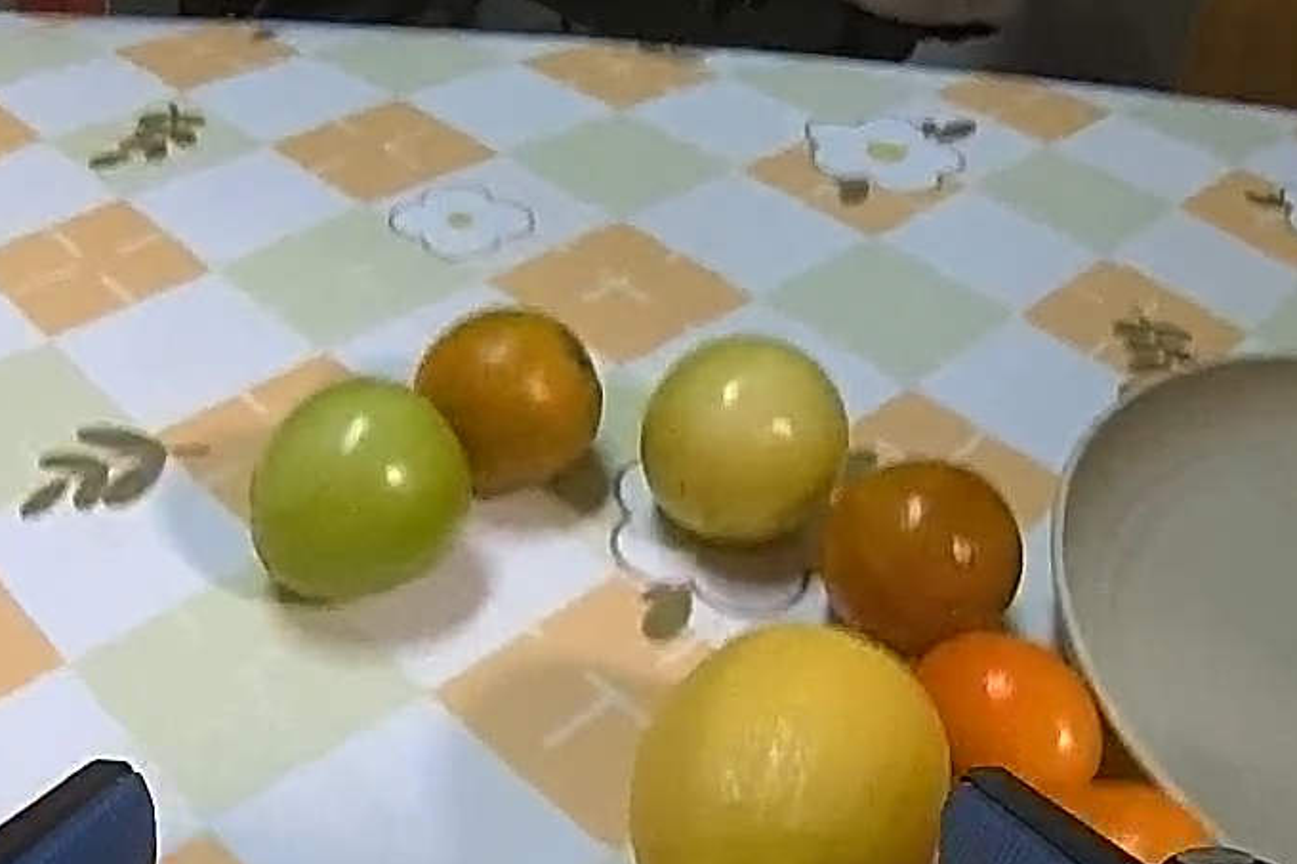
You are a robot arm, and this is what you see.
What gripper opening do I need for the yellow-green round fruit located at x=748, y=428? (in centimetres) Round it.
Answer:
5cm
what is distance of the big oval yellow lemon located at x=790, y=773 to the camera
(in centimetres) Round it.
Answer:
Roughly 22cm from the viewpoint.
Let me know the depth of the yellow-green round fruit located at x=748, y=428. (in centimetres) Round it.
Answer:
About 31cm from the camera.
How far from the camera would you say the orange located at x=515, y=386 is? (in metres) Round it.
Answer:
Around 0.32m.
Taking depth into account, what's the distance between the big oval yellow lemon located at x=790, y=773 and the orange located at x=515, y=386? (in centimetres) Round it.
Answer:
Somewhere around 13cm.
